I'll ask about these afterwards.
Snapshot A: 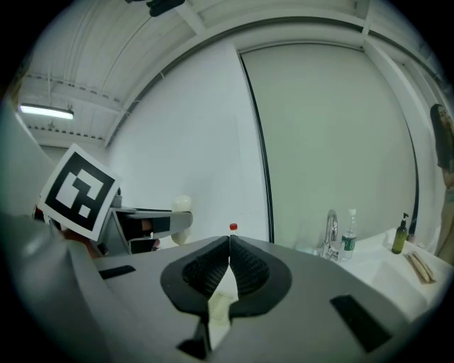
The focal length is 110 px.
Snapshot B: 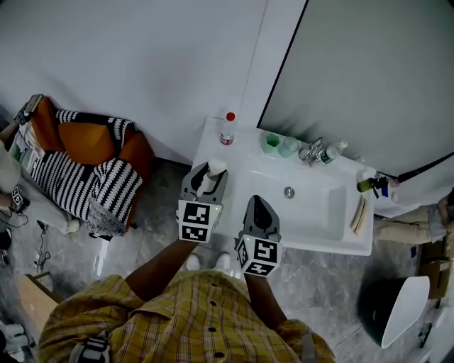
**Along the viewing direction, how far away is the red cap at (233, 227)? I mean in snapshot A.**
445 millimeters.

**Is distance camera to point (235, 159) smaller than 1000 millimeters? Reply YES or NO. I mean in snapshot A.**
YES.

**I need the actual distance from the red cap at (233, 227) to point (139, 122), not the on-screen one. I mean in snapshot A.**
1871 millimeters.

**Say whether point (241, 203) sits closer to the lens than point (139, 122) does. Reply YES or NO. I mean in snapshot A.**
YES.

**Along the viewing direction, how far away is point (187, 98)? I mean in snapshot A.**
776 millimeters.

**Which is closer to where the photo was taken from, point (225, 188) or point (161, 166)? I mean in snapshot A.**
Point (225, 188).

